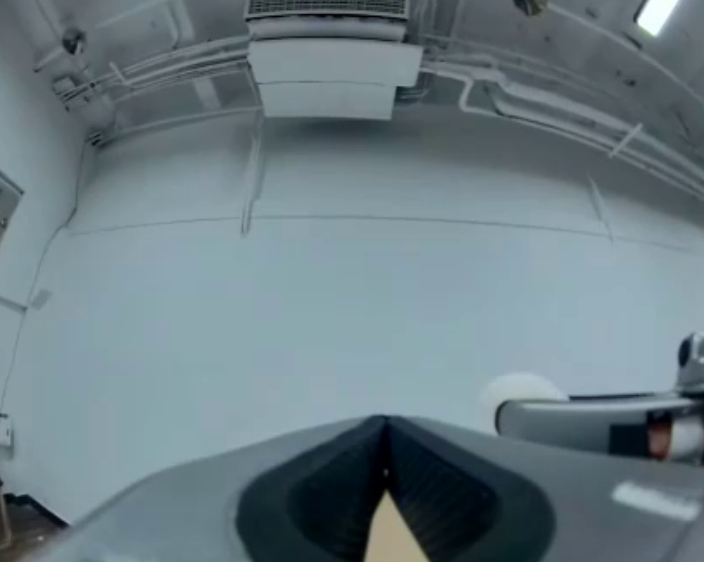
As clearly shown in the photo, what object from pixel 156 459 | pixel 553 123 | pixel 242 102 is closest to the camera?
pixel 156 459

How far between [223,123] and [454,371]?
2207 mm

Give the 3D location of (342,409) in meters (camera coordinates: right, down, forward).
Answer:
(-0.045, 0.540, 1.023)

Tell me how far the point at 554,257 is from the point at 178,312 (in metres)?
2.103

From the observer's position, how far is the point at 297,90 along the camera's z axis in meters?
1.291

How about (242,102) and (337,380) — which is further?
(242,102)

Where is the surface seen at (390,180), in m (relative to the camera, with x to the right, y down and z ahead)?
(0.230, -0.614, 1.511)

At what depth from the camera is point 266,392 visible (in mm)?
1050

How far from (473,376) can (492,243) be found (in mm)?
737

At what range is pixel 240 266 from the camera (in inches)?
50.24

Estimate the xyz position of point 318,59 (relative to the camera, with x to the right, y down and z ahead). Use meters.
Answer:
(-0.191, -1.152, 1.125)

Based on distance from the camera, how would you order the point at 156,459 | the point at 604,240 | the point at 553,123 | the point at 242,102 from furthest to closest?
the point at 242,102, the point at 604,240, the point at 553,123, the point at 156,459

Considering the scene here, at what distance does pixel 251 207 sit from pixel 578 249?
203.3 cm

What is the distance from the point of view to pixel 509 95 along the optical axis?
119.4 centimetres

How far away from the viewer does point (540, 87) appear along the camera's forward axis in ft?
4.449

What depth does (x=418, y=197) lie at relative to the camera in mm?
1454

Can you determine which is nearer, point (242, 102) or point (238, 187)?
point (238, 187)

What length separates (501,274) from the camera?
1.254 meters

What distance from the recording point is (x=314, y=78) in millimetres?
1226

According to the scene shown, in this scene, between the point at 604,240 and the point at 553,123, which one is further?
the point at 604,240

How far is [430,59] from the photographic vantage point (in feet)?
3.809

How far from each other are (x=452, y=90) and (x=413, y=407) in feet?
6.953

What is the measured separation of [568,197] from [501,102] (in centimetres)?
89.7
